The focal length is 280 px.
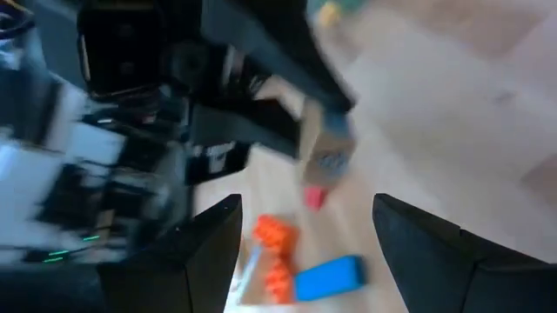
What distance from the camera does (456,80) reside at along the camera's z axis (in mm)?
222

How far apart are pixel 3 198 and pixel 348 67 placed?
14.176 feet

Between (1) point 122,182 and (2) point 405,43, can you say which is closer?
(2) point 405,43

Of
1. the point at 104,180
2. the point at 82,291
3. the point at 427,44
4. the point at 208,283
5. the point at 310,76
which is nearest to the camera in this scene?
the point at 82,291

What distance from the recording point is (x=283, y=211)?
358 millimetres

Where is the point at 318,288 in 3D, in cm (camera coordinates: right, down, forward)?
(3.4, 11.4, 24.8)

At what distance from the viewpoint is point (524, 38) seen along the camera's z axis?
191 millimetres

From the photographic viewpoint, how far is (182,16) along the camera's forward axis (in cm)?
14.4

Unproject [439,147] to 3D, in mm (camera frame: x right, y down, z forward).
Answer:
(122, -9, 216)

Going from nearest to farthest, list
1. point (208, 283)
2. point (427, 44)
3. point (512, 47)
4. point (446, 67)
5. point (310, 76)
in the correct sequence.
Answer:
1. point (208, 283)
2. point (310, 76)
3. point (512, 47)
4. point (446, 67)
5. point (427, 44)

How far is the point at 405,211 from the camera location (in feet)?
0.285

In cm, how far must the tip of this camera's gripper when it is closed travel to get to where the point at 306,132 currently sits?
3.2

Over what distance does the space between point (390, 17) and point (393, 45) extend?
4.5 cm

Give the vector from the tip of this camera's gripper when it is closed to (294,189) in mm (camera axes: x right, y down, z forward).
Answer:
(7, 19, 246)

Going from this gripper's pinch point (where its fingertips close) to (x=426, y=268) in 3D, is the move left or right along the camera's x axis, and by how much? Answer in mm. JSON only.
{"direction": "right", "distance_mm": 28}

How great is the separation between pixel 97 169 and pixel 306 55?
4.417m

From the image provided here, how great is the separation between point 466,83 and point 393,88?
0.069m

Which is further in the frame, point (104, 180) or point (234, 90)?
point (104, 180)

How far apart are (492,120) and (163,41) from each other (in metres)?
0.215

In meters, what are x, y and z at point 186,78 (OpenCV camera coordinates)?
(-0.053, -0.045, 0.159)

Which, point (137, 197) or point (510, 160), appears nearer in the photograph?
point (510, 160)

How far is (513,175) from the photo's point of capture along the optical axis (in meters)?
0.170

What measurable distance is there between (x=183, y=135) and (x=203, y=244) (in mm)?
121

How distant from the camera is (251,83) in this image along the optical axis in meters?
0.187

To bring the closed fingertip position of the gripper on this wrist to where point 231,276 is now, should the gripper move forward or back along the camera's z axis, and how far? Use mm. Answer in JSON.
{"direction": "back", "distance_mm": 18}

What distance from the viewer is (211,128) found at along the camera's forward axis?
15.7 centimetres

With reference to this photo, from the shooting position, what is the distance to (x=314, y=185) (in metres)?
0.108
